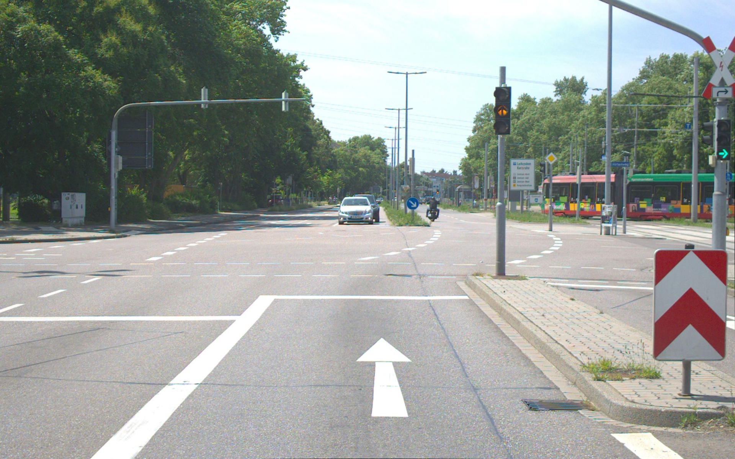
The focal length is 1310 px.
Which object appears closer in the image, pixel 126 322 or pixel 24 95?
pixel 126 322

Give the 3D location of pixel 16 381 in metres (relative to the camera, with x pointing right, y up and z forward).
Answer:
(-2.83, -1.26, 10.64)

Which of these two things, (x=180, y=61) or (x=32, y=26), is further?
(x=180, y=61)

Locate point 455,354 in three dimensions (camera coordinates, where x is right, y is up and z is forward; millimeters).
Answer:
(855, -1220, 12387)

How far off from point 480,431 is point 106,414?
261cm

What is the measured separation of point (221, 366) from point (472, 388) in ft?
8.10

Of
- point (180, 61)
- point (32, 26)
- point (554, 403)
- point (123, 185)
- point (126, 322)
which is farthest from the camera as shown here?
point (123, 185)

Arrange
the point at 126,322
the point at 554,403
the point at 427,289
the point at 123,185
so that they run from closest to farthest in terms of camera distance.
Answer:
the point at 554,403, the point at 126,322, the point at 427,289, the point at 123,185

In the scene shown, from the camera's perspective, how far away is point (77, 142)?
57822 mm

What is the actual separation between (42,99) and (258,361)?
44716mm

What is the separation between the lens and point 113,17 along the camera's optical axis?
5713cm

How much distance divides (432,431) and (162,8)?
53.1 metres

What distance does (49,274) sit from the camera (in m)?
24.5

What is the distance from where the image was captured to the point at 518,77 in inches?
870

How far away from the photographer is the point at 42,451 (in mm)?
7679

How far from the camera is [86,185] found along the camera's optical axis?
2332 inches

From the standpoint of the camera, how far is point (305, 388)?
33.8ft

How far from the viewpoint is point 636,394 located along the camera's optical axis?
9304 millimetres

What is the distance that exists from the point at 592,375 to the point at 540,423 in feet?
5.60

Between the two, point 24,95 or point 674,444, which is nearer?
point 674,444

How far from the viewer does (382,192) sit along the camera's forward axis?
6889 centimetres

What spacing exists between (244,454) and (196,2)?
192 ft

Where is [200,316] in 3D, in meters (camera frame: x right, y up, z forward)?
(-2.04, -1.13, 16.19)
